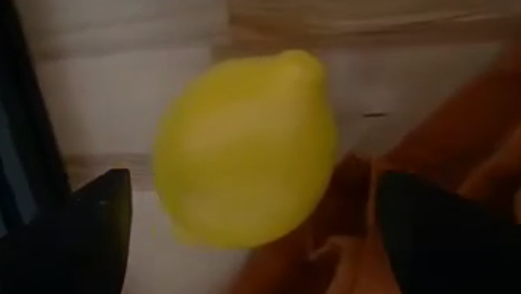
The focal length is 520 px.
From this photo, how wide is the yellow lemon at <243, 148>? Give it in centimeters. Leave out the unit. 4.4
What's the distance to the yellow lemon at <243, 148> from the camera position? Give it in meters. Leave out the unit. 0.114
